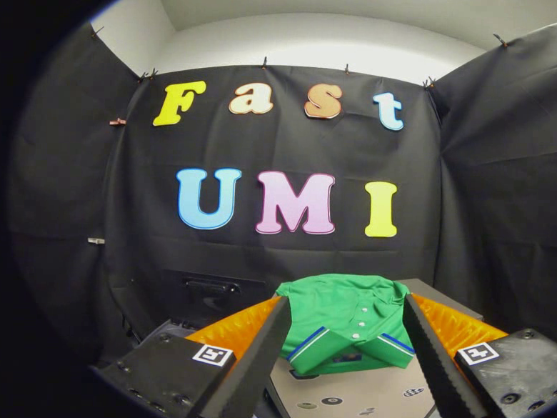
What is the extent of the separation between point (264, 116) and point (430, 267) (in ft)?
3.922

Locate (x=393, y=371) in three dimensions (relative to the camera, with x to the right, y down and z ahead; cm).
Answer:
(14.9, 29.9, 24.8)

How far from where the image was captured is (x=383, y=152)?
1041 millimetres

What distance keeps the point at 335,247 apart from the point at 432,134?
860 mm

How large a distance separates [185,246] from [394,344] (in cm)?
100.0

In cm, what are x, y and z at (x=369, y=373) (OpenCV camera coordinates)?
(11.2, 29.9, 25.8)

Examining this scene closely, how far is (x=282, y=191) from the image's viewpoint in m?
1.047

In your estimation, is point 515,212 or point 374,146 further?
point 374,146

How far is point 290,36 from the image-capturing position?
3.880ft

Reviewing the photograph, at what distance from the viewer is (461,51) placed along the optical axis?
1121mm

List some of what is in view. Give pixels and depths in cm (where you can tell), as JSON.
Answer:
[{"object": "handle", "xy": [212, 289], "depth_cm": 62.2}, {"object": "pale tabletop", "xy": [358, 401]}]

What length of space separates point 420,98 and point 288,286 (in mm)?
1354

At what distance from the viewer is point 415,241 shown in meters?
0.952

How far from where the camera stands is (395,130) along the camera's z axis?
3.436 feet

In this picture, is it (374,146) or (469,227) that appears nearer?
(469,227)

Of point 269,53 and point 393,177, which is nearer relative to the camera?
point 393,177

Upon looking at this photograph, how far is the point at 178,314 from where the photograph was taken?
0.633 meters

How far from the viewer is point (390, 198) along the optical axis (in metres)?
1.003
